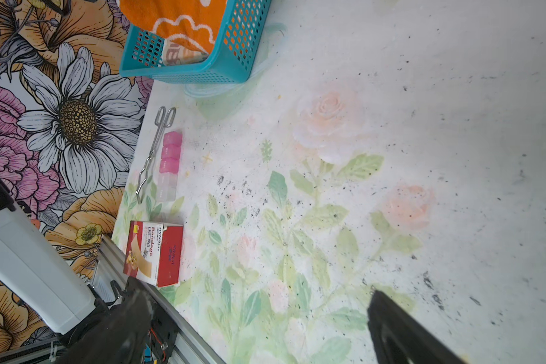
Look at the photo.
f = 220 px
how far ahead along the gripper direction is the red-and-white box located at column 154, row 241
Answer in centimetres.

26.6

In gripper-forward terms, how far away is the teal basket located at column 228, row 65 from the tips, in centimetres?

32.2

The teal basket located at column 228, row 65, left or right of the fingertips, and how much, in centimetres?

left by 4.3

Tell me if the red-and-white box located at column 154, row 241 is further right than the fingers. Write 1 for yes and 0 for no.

0

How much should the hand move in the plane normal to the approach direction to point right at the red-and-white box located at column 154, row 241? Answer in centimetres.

left by 19.2; down by 20.6

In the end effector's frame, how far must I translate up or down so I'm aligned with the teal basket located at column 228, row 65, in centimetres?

up by 7.5

